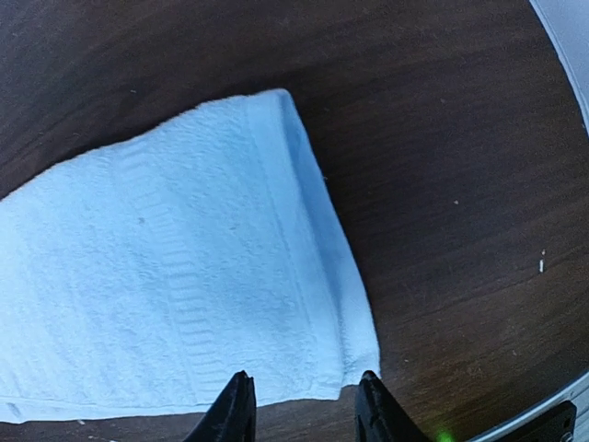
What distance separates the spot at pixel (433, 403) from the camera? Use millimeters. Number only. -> 150
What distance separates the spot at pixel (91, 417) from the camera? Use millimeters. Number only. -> 164
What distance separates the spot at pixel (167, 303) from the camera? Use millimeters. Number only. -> 148
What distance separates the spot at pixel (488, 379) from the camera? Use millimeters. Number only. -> 147
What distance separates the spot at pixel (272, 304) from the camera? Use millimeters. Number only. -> 140
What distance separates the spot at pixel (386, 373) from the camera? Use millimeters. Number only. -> 150
